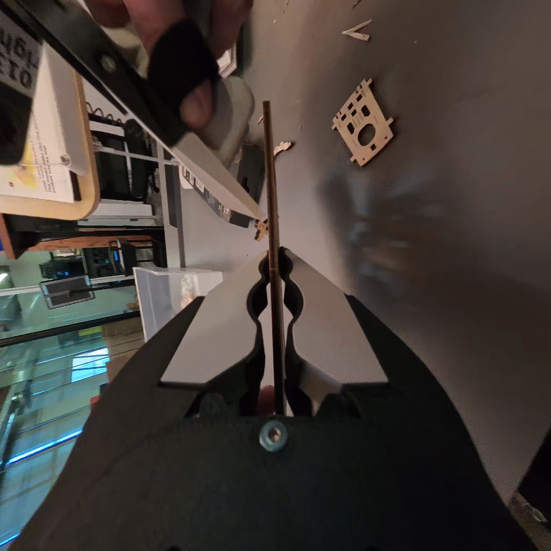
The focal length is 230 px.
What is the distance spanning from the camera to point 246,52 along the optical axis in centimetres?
25.5

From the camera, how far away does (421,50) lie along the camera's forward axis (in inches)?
5.16

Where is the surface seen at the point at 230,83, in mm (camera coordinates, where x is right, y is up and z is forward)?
(-26, 110, 132)

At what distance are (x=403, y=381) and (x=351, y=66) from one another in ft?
0.673

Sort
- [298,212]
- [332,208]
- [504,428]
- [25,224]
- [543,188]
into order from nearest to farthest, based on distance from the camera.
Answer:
[543,188], [504,428], [332,208], [298,212], [25,224]

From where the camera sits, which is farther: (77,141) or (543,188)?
(77,141)

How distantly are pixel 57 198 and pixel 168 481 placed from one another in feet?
1.374

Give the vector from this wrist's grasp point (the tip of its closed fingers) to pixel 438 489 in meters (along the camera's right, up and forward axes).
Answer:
(0.029, -0.054, -0.110)

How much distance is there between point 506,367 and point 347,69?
215 mm

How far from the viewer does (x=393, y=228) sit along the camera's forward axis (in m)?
0.158

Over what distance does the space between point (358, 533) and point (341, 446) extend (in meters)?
0.012

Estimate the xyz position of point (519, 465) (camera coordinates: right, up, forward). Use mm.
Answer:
(130, -101, 123)

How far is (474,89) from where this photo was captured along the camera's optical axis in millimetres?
116

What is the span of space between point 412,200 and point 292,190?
116 millimetres

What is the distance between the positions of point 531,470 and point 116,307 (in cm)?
481.0

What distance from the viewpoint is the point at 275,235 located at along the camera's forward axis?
0.111m

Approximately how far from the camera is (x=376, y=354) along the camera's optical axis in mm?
71

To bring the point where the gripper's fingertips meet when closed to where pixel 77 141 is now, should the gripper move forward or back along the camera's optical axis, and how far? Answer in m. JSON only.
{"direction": "forward", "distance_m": 0.135}

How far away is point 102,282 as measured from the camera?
133.05 inches

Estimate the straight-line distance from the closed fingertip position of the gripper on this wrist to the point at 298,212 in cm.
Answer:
9.2

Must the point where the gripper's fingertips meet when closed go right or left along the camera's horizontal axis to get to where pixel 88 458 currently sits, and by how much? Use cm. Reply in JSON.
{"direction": "left", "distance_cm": 4.0}

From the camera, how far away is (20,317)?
3910mm

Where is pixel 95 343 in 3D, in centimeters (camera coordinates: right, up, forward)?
(-354.9, -135.3, 457.1)

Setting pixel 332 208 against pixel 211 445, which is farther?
pixel 332 208

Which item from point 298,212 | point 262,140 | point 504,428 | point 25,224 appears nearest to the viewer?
point 504,428

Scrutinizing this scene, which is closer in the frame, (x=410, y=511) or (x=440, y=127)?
(x=410, y=511)

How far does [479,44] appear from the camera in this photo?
11.3 cm
